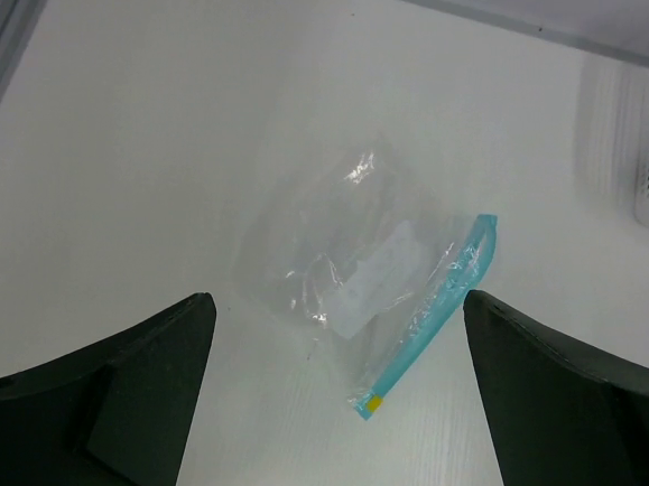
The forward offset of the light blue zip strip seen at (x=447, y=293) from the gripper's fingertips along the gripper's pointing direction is 0.167 metres.
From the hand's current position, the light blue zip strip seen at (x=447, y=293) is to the right.
